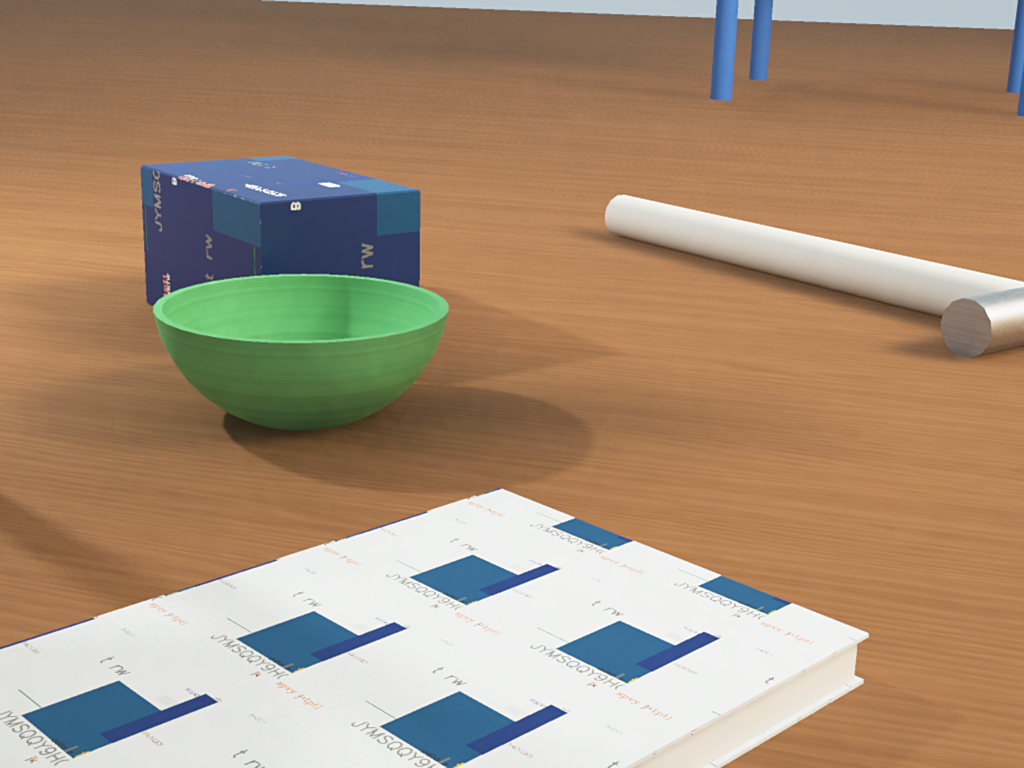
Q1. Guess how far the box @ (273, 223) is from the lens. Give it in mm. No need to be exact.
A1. 578 mm

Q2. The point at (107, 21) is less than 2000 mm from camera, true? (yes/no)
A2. no

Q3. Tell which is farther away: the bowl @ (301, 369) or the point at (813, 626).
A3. the bowl @ (301, 369)

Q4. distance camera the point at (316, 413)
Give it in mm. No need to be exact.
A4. 492 mm

